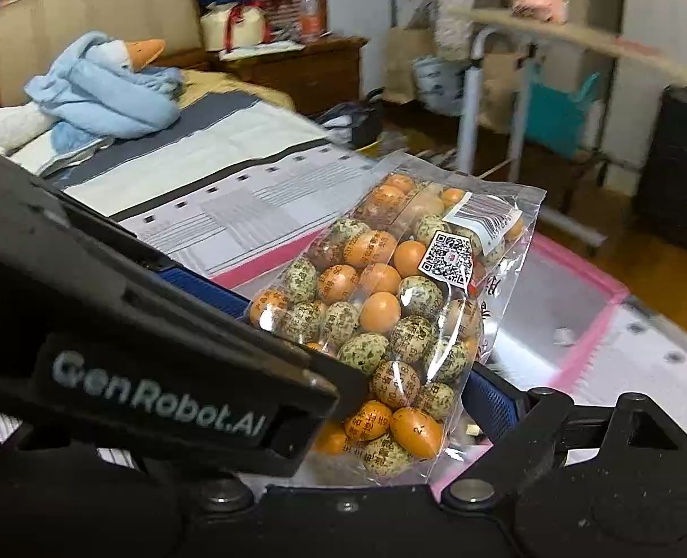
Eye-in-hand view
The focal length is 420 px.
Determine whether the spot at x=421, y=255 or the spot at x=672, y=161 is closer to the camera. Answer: spot at x=421, y=255
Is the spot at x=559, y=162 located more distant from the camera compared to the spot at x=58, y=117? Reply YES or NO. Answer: YES
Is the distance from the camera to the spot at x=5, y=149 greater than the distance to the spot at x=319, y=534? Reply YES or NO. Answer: YES
